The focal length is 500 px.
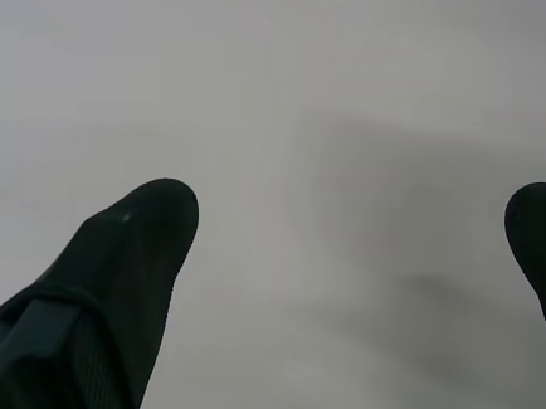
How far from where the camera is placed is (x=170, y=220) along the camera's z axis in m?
0.092

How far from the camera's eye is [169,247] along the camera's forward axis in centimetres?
9.0

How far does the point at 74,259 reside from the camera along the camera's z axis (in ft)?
0.234

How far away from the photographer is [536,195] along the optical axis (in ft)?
0.280

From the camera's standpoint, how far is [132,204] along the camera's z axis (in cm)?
8.5

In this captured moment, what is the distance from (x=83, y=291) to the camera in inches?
2.60

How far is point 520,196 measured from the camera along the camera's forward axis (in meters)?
0.093

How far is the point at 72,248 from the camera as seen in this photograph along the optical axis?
0.074 m

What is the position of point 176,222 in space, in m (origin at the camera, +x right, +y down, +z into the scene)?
(-0.018, 0.003, 0.094)

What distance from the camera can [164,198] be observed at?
0.092 m

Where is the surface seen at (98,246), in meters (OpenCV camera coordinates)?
(-0.025, 0.006, 0.073)
